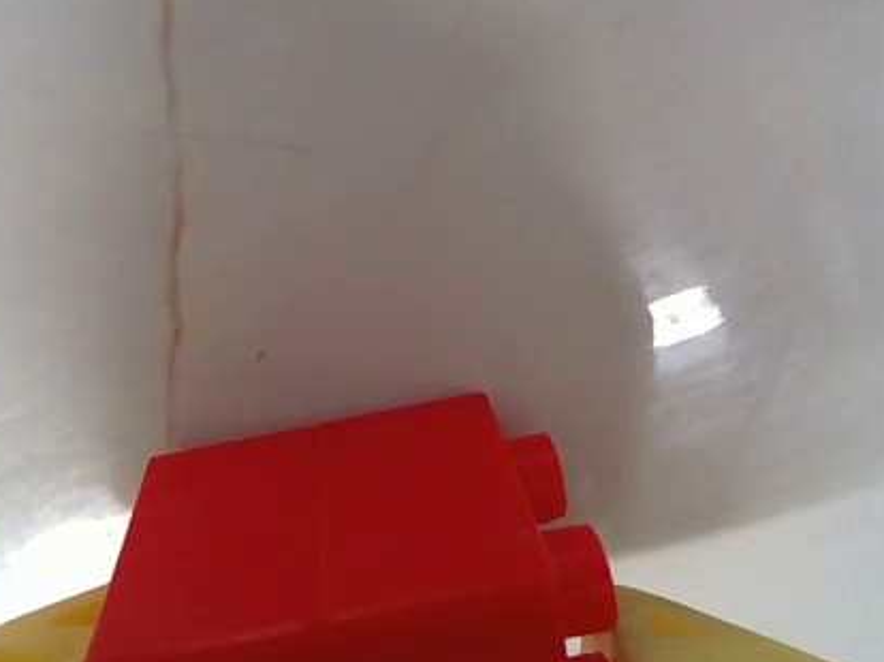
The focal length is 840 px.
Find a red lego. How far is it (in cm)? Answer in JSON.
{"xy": [344, 607], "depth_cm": 6.8}
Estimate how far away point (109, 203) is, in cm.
8.5
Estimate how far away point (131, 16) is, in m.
0.08
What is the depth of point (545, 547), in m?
0.07
